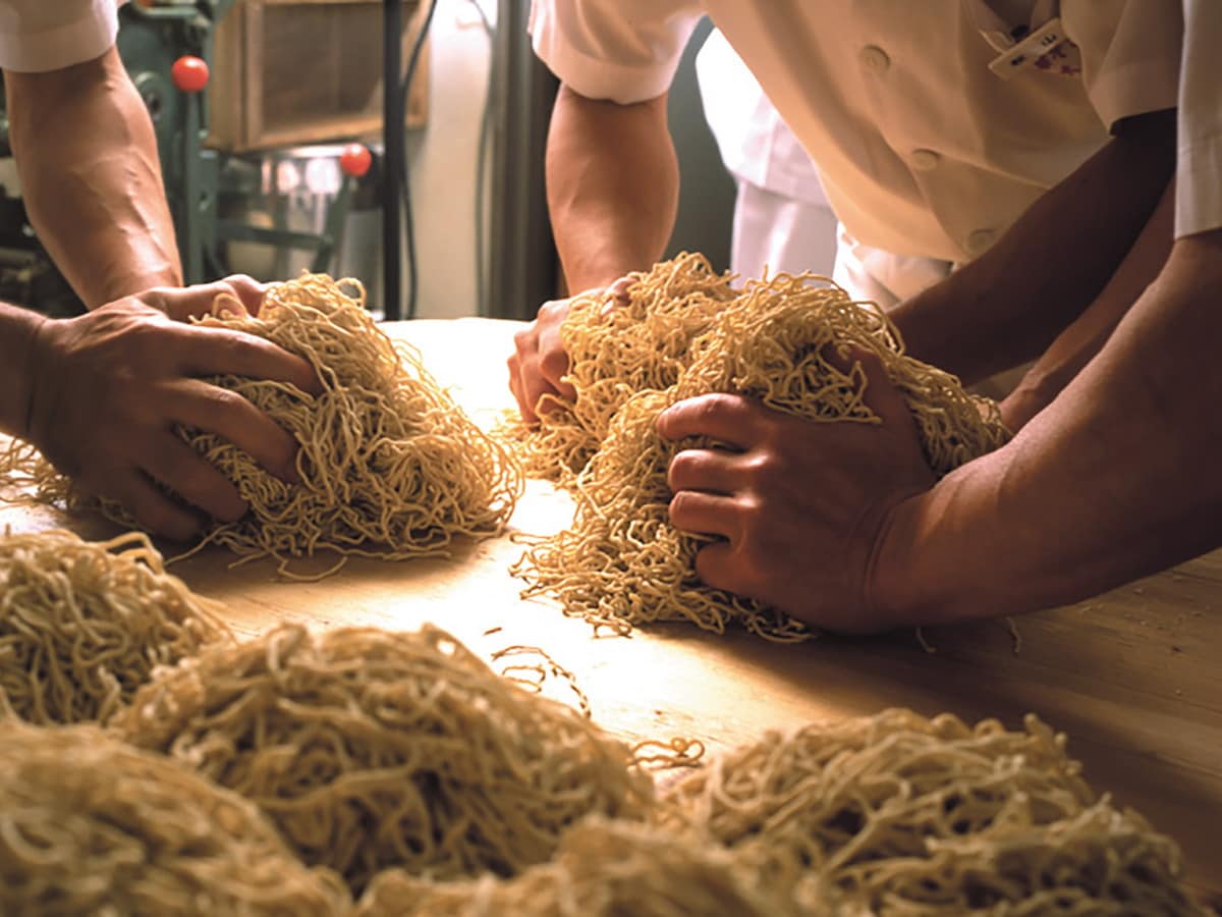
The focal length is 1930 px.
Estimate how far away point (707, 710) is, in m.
1.01
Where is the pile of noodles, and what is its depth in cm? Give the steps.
Position in the image: (386, 752)
Endpoints: (133, 701), (650, 803)
Apparent size = √((650 − 133)² + (803 − 701)²) = 527 px
Real size ≈ 22.0 cm
Distance = focal length × real size / apparent size = 1930 × 22.0 / 527 = 80.6 cm
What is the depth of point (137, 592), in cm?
91.6
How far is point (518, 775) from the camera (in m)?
0.81
